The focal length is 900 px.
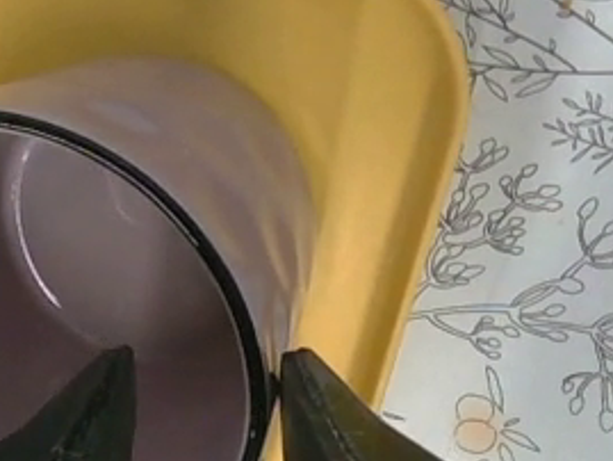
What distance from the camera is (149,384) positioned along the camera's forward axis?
19.7 centimetres

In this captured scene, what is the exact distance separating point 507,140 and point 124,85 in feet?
0.300

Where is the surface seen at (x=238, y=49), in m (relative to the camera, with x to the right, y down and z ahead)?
(-0.016, -0.042, 0.208)

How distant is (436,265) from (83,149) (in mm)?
117

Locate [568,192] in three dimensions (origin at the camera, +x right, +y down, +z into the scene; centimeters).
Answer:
(6.0, -0.9, 21.3)

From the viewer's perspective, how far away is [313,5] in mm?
202

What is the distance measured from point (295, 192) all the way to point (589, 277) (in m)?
0.075

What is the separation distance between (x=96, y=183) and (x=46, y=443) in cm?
11.7

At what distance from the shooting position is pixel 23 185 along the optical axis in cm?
20.4

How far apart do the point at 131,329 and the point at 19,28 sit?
78mm

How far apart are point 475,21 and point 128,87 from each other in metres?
0.082

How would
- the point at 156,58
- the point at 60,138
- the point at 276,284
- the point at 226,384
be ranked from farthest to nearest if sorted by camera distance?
the point at 156,58
the point at 226,384
the point at 276,284
the point at 60,138

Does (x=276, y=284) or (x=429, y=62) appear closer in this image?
(x=276, y=284)

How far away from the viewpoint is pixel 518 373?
0.752 ft

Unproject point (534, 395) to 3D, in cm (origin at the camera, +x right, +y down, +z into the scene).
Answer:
(5.7, 4.2, 23.1)

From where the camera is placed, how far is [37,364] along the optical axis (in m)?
0.198

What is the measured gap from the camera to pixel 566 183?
21.2cm

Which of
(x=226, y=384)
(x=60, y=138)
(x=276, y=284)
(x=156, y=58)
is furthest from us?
(x=156, y=58)

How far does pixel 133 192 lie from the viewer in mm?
205

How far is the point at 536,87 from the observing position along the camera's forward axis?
8.11 inches

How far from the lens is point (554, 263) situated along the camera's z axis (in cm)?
21.9

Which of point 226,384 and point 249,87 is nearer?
point 226,384

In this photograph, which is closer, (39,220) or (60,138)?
(60,138)
